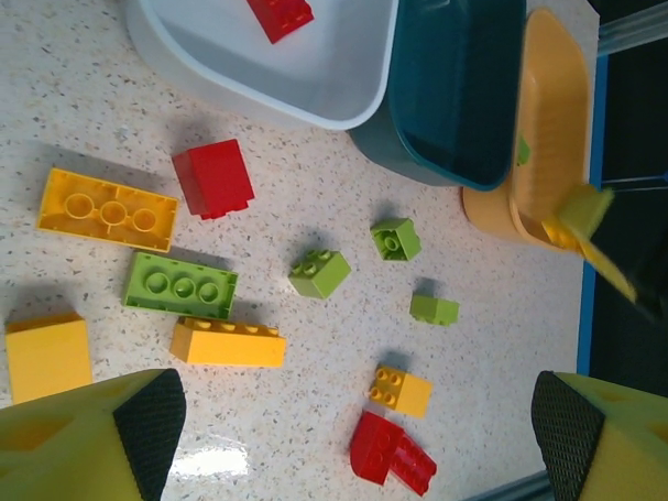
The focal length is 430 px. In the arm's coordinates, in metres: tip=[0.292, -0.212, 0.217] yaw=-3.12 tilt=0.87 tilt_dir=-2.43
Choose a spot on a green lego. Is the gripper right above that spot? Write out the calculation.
Green lego: pixel (162, 283)
Spot straight below the gripper: (126, 305)
Offset right in the image ≈ 0.019 m
Offset up in the image ≈ 0.012 m
Image right, in the arm's axes = (cos(yaw), sin(yaw)) = (cos(-3.12), sin(-3.12)) = (-1.000, -0.022)
Image up, in the arm's axes = (-sin(yaw), cos(yaw)) = (0.022, -1.000)
Move = offset right × image right + offset up × image up = 0.019 × (-1.000, -0.022) + 0.012 × (0.022, -1.000) = (-0.019, -0.012) m
Goal = tip + move = (0.292, -0.212) + (-0.019, -0.012) = (0.273, -0.224) m
Length of the move = √((-0.019)² + (-0.012)²) = 0.022 m
Lined up (within 0.02 m)? 0.022 ≥ 0.02, so no
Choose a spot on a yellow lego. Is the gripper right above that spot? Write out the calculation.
Yellow lego: pixel (84, 206)
Spot straight below the gripper: (126, 305)
Offset right in the image ≈ -0.024 m
Offset up in the image ≈ 0.054 m
Image right, in the arm's axes = (cos(yaw), sin(yaw)) = (cos(-3.12), sin(-3.12)) = (-1.000, -0.022)
Image up, in the arm's axes = (-sin(yaw), cos(yaw)) = (0.022, -1.000)
Move = offset right × image right + offset up × image up = -0.024 × (-1.000, -0.022) + 0.054 × (0.022, -1.000) = (0.025, -0.053) m
Goal = tip + move = (0.292, -0.212) + (0.025, -0.053) = (0.317, -0.265) m
Length of the move = √(0.025² + (-0.053)²) = 0.059 m
Lined up (within 0.02 m)? 0.059 ≥ 0.02, so no
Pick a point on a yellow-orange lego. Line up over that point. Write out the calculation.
Yellow-orange lego: pixel (402, 391)
Spot straight below the gripper: (126, 305)
Offset right in the image ≈ 0.202 m
Offset up in the image ≈ -0.084 m
Image right, in the arm's axes = (cos(yaw), sin(yaw)) = (cos(-3.12), sin(-3.12)) = (-1.000, -0.022)
Image up, in the arm's axes = (-sin(yaw), cos(yaw)) = (0.022, -1.000)
Move = offset right × image right + offset up × image up = 0.202 × (-1.000, -0.022) + (-0.084) × (0.022, -1.000) = (-0.204, 0.080) m
Goal = tip + move = (0.292, -0.212) + (-0.204, 0.080) = (0.088, -0.132) m
Length of the move = √((-0.204)² + 0.080²) = 0.219 m
Lined up before the move (within 0.02 m)? 0.219 ≥ 0.02, so no
